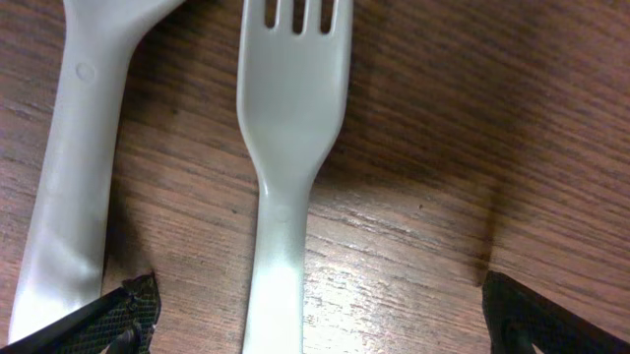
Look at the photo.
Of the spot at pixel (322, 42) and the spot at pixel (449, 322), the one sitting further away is the spot at pixel (449, 322).
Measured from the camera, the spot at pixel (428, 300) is 10.3 cm away.
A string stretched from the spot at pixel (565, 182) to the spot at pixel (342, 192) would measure 6.5 cm.
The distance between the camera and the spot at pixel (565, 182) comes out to 9.1 cm.
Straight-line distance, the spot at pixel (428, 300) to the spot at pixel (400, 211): 3.4 cm.
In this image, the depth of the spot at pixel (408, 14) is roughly 7.5 cm.
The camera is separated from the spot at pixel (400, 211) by 9.2 cm.
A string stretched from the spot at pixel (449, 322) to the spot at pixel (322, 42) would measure 9.7 cm.
